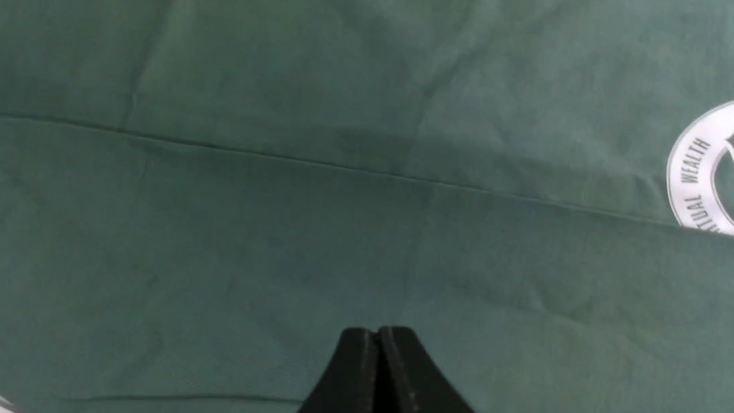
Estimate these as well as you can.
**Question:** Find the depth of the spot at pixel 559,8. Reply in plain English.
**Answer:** Around 305 millimeters.

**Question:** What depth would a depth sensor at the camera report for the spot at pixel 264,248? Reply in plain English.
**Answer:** The spot at pixel 264,248 sits about 277 millimeters away.

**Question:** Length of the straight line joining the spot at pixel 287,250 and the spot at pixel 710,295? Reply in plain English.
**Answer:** They're about 172 millimeters apart.

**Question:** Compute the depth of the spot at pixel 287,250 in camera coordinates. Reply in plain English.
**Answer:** I'd estimate 275 millimeters.

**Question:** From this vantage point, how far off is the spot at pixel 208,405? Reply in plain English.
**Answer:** Close to 251 millimeters.

